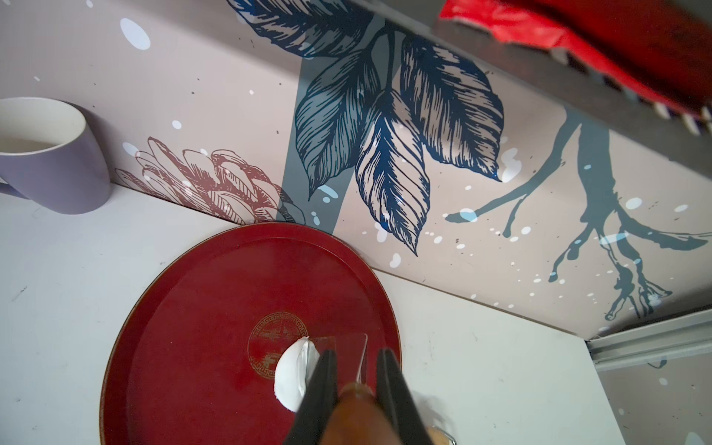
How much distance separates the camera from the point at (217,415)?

About 24.8 cm

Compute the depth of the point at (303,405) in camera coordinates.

About 6.4 cm

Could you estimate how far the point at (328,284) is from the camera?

About 36.5 cm

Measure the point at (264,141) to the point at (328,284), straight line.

About 19.9 cm

